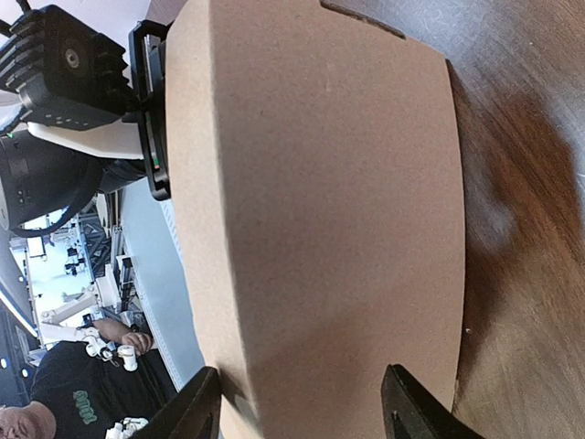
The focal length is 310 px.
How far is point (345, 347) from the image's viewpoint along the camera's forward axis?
9.7 cm

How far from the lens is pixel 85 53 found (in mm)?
74

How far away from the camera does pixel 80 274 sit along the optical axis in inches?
84.90

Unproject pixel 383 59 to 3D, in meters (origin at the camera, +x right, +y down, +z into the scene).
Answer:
(0.033, -0.060, 0.105)

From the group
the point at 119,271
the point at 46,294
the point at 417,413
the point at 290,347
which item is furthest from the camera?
the point at 46,294

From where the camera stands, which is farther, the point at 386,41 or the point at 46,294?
the point at 46,294

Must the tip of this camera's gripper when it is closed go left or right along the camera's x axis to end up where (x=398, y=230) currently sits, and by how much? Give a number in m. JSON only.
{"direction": "right", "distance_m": 0.036}

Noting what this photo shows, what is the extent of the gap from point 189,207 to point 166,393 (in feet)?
3.40

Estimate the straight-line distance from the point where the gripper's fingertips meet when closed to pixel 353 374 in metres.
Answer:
0.02

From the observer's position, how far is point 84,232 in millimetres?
2275

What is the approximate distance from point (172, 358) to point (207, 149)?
0.71 m

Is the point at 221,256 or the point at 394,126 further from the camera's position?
the point at 394,126

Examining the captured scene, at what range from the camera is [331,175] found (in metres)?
0.09

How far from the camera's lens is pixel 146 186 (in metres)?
0.56

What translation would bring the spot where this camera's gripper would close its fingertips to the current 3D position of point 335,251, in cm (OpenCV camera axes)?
(1.0, -4.4, 0.1)

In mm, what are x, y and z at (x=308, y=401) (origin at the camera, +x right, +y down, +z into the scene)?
(4, 60, 89)

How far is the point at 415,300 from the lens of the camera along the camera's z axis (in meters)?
0.12

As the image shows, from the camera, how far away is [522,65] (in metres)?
0.12

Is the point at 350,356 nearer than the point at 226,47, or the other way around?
the point at 226,47

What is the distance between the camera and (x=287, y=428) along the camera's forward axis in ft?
0.28

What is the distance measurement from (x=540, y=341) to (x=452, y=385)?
0.06m

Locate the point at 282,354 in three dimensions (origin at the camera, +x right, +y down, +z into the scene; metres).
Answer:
(-0.004, 0.039, 0.083)

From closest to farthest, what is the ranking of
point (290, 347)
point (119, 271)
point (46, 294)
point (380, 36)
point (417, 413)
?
point (417, 413) < point (290, 347) < point (380, 36) < point (119, 271) < point (46, 294)

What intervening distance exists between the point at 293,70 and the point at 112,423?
1093mm

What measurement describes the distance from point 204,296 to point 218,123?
5.4 centimetres

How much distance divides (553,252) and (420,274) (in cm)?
7.7

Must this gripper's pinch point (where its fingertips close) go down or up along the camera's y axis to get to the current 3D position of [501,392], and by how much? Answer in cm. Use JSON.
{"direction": "down", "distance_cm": 5.2}
